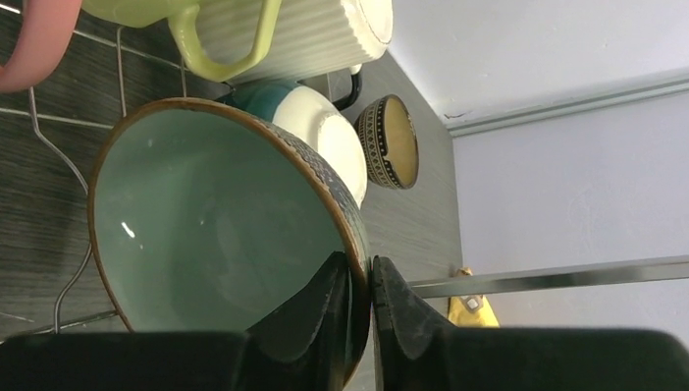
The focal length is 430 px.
Operator: What's the distance between the spot at (x=175, y=9) and the spot at (x=553, y=52)?
[A] 184.0 cm
[B] 288.1 cm
[C] 75.1 cm
[D] 117.6 cm
Robot: [C]
Operator: Can you tell how far the spot at (x=233, y=224) is from the camera?
[A] 32.4 cm
[B] 10.4 cm
[C] 5.9 cm
[D] 18.4 cm
Robot: [D]
Operator: please estimate depth for the spot at (x=586, y=250)
[A] 83.6 cm
[B] 39.9 cm
Robot: [A]
Operator: Need depth of the spot at (x=38, y=253) from the camera.
[A] 72.2 cm
[B] 20.2 cm
[C] 38.2 cm
[D] 10.7 cm
Robot: [B]
Operator: How far back from the lens is the spot at (x=53, y=386)?
[A] 1.5 cm
[B] 3.1 cm
Robot: [B]
Operator: Relative to the camera, is the spot at (x=156, y=19) nearer than the spot at (x=553, y=52)?
[A] Yes
[B] No
Robot: [A]
